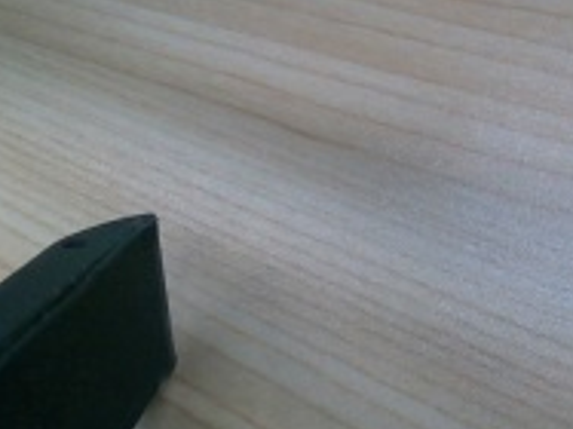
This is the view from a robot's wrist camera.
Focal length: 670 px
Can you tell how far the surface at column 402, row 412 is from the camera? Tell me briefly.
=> Roughly 9.2 cm from the viewpoint.
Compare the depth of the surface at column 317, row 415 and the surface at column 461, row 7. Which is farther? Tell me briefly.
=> The surface at column 461, row 7 sits farther back.
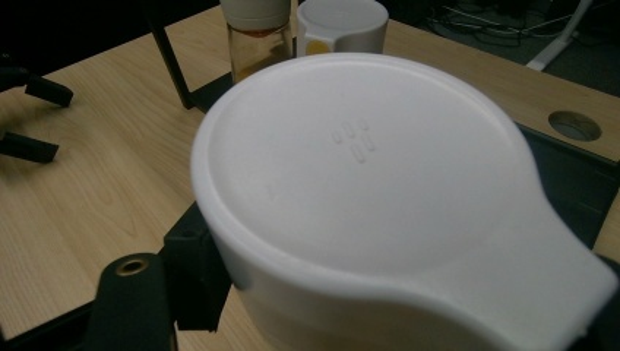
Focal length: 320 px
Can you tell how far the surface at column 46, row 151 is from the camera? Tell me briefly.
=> Roughly 30.6 cm from the viewpoint.
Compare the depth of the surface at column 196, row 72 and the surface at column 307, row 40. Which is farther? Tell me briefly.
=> The surface at column 196, row 72 sits farther back.
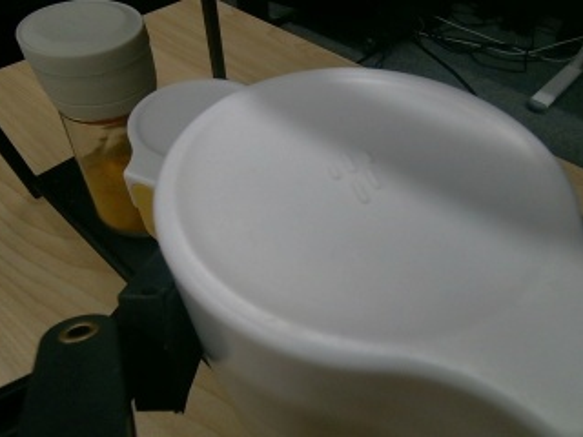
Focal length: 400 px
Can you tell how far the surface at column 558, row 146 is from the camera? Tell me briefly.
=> Roughly 133.3 cm from the viewpoint.
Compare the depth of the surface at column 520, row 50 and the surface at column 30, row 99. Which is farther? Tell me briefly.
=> The surface at column 520, row 50 sits farther back.
